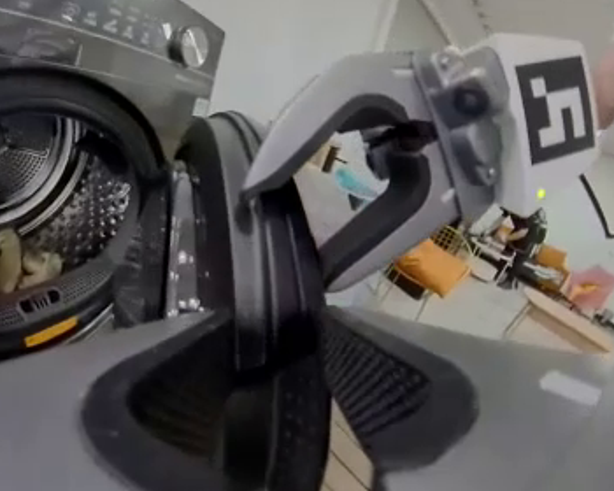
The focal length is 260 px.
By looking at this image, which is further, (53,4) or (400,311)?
(400,311)

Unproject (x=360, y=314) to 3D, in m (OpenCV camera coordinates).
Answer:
(0.019, 0.025, 0.097)

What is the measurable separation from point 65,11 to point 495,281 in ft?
14.615

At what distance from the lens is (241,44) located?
0.915m

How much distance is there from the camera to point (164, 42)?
10.24 inches

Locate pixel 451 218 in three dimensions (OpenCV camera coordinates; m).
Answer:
(0.084, -0.013, 0.146)

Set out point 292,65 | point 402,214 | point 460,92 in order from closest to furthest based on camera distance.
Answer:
1. point 460,92
2. point 402,214
3. point 292,65

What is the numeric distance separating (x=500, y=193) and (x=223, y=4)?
122.0 centimetres

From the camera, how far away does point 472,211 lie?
14.4cm

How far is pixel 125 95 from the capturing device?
25.6 cm

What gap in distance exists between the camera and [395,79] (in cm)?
11.5

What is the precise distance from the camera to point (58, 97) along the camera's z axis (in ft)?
0.583

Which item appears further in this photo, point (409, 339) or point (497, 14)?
point (497, 14)

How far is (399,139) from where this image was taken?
0.482 ft

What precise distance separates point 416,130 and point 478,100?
0.119 feet

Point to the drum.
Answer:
(11, 195)

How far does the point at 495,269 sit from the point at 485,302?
995 mm

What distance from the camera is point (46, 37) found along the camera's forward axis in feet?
0.429
